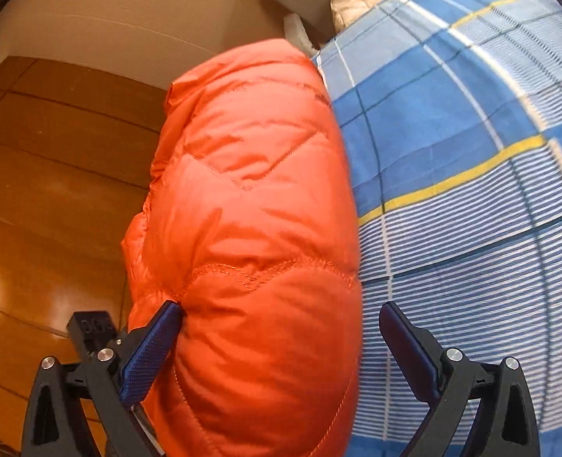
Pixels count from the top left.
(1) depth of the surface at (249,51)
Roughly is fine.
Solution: 17 centimetres
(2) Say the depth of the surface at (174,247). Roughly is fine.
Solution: 11 centimetres
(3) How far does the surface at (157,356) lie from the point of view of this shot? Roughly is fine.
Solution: 8 centimetres
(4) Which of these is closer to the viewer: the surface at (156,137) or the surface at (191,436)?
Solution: the surface at (191,436)
